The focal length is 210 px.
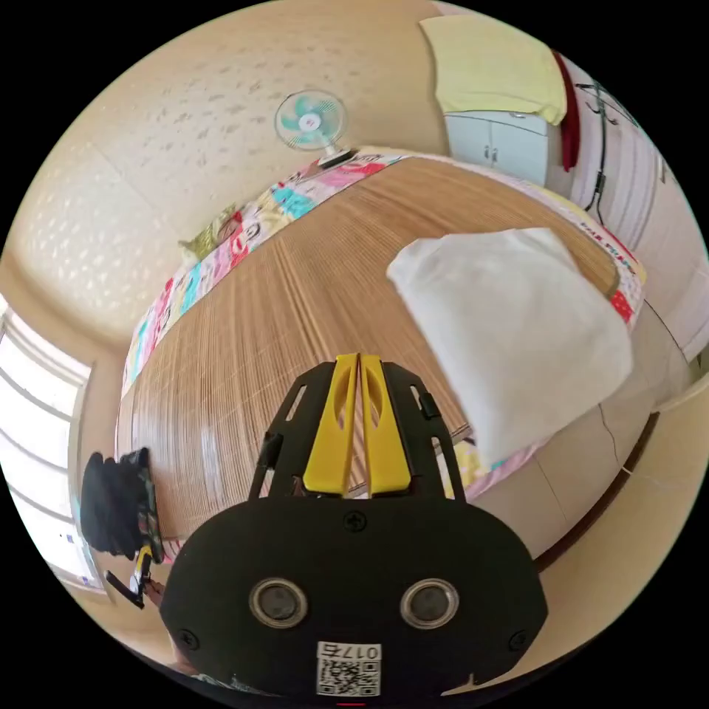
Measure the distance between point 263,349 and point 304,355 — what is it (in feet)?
0.420

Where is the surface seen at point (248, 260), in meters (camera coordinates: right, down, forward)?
(-0.426, -0.406, 0.713)

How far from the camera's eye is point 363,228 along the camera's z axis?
1.671ft

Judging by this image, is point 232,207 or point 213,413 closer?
point 213,413

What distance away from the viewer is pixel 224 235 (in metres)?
1.002

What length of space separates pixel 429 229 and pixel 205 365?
0.720m

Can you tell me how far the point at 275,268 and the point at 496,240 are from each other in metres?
0.607

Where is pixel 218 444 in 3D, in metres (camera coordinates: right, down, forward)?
(-0.312, 0.191, 0.397)

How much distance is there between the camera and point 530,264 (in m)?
0.275

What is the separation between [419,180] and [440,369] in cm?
66.1

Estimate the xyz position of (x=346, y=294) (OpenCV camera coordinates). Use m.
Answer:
(-0.017, -0.144, 0.432)

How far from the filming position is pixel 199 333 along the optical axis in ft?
2.084

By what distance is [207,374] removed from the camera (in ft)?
1.697

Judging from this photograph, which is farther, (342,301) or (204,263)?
(204,263)

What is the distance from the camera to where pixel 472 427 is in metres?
0.253

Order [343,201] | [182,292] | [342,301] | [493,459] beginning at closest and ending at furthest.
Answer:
[493,459], [342,301], [343,201], [182,292]

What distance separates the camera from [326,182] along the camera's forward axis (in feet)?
2.572

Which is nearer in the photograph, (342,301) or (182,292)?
(342,301)

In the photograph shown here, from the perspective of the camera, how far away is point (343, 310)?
417 millimetres

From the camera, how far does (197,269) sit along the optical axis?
1.003m

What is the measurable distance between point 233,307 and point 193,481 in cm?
53.4

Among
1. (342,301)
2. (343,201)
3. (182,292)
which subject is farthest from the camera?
(182,292)

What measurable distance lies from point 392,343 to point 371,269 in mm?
194
